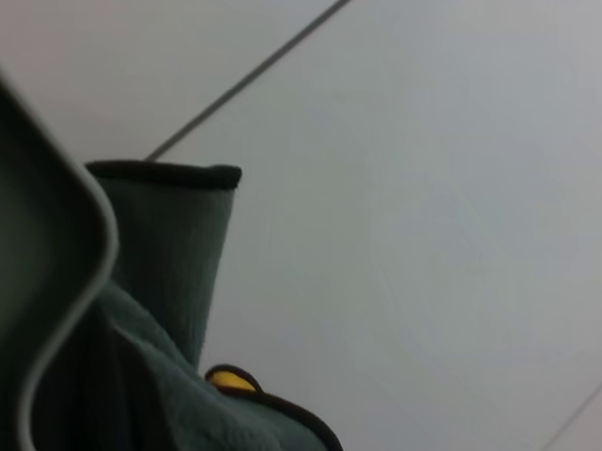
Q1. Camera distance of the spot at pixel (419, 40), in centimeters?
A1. about 47.3 cm

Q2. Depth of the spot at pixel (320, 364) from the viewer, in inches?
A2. about 18.8 in

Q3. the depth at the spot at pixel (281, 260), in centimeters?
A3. about 44.9 cm

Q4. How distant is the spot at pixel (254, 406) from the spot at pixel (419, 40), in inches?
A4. about 9.1 in

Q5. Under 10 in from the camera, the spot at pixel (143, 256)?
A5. nope

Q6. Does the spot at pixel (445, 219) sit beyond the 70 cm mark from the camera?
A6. nope

